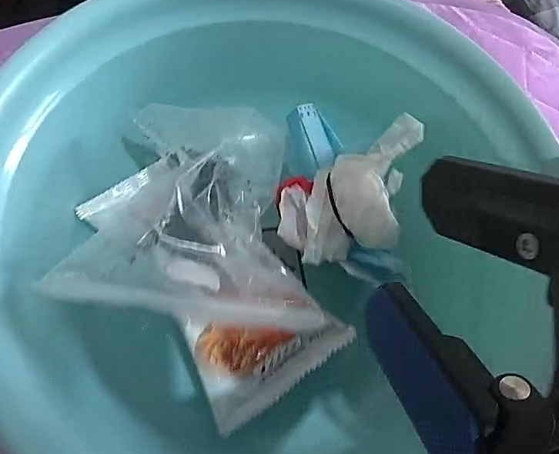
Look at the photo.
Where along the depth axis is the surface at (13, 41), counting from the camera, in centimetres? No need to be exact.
29 centimetres

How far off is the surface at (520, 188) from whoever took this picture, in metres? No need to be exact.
0.10 metres

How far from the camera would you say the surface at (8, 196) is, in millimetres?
167 millimetres

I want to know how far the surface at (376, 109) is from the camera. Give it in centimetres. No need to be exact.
26 centimetres

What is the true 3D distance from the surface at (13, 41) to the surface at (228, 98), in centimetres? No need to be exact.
18 centimetres

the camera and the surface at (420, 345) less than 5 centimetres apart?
no

